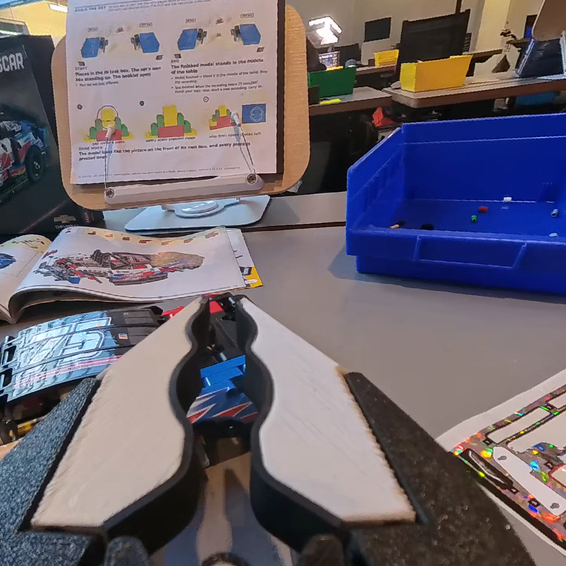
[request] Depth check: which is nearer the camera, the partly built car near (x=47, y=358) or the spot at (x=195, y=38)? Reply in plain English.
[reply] Comparing how far the partly built car near (x=47, y=358) and the spot at (x=195, y=38) are from the camera, the nearer is the partly built car near (x=47, y=358).
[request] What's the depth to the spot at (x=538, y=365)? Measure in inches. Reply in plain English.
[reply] Looking through the camera, the spot at (x=538, y=365) is about 11.0 inches away.
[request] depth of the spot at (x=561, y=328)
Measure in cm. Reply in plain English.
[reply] The spot at (x=561, y=328) is at a depth of 31.8 centimetres.
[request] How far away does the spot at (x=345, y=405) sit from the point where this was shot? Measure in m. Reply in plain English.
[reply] Relative to the camera, the spot at (x=345, y=405) sits at a depth of 0.087 metres.
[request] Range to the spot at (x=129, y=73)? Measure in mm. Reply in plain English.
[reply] The camera sees the spot at (x=129, y=73) at a depth of 532 millimetres.
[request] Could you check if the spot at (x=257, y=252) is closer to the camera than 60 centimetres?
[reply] yep
